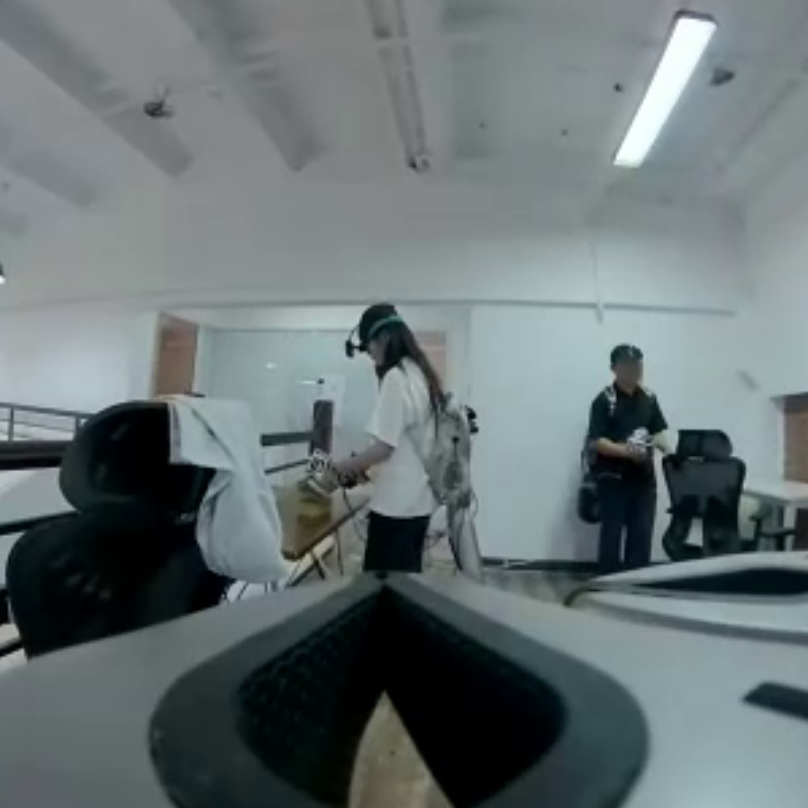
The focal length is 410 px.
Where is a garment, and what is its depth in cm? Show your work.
Position in the image: (401, 420)
Opposite edges: (399, 366), (404, 517)
Size in the image = sqrt((404 - 399)^2 + (517 - 366)^2) = 151 px
Actual size: about 59.5 cm
Depth = focal length * actual size / size in the image = 410 * 59.5 / 151 = 161.6 cm
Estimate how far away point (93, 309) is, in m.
4.31
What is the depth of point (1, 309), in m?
4.70
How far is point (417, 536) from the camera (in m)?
1.61
